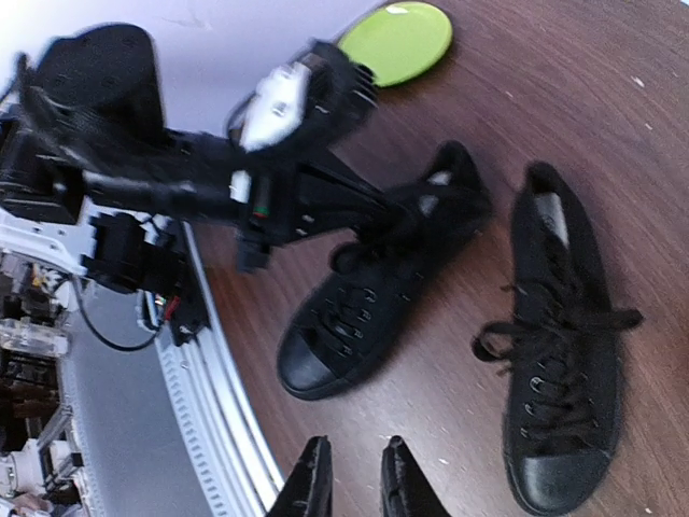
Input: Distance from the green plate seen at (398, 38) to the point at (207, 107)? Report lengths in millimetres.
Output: 320 mm or so.
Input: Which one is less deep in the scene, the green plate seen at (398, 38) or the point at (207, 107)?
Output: Looks like the green plate seen at (398, 38).
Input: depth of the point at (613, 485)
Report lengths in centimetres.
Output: The depth is 18.9 cm.
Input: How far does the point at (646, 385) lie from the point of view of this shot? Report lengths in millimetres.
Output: 200 mm.
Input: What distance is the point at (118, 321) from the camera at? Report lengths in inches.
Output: Its depth is about 21.1 in.
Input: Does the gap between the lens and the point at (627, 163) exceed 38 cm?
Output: No.
